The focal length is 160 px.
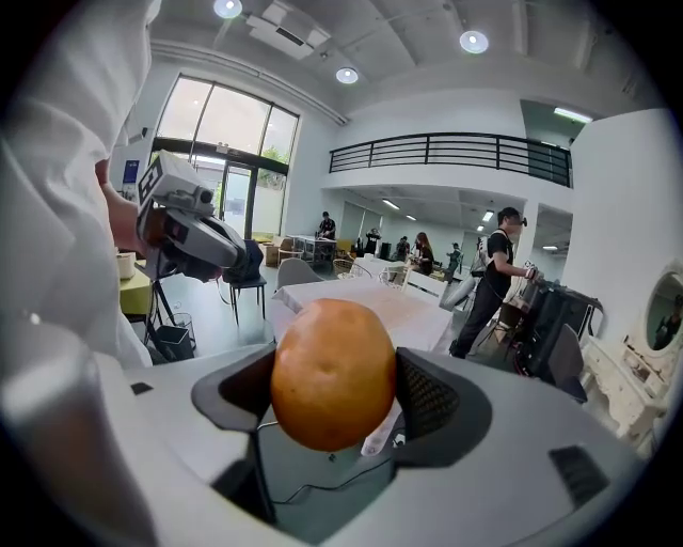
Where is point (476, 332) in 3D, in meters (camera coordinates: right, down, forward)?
(1.429, 0.649, 1.350)

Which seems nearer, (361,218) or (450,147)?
(450,147)

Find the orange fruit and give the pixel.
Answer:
(333, 373)

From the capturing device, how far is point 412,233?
6.171 metres

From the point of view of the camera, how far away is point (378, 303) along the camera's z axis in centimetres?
82.5

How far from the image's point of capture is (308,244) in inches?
154.31

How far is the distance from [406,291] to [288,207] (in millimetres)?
4163

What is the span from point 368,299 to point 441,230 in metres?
6.329

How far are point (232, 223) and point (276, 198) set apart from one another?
1482 millimetres

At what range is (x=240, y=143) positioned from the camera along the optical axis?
118.24 inches

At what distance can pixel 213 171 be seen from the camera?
2.949 metres

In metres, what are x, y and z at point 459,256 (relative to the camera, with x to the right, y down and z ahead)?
(4.214, -0.523, 5.000)

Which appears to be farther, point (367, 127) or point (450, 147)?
point (367, 127)

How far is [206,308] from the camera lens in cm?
166.0

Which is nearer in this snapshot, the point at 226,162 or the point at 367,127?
the point at 226,162

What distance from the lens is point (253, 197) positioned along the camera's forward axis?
3.795m

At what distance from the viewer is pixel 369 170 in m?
3.867

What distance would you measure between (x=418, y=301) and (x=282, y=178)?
494.7 cm
